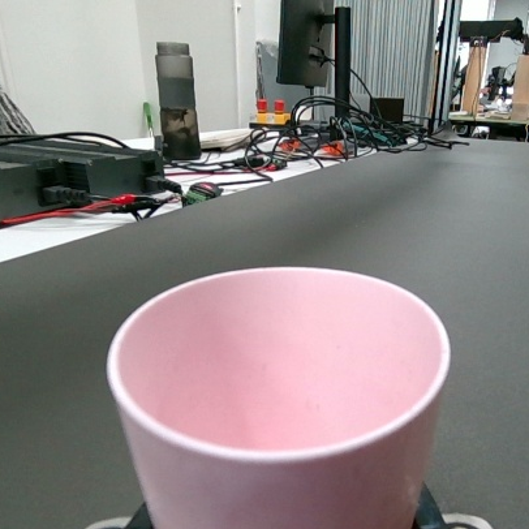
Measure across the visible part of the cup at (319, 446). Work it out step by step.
Physical size ≈ 5.7 cm
Endpoints: (129, 446), (431, 446)
Apparent size = 431 - 129 = 302 px
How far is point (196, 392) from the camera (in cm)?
13.2
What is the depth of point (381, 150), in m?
1.206
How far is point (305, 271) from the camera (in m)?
0.136
